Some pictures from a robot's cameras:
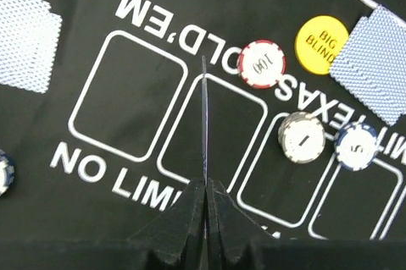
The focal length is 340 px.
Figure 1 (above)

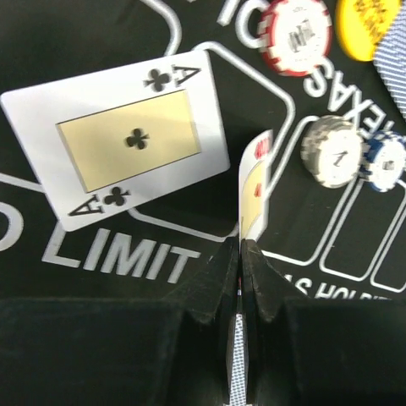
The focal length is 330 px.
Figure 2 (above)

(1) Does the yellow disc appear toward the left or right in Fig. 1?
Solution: right
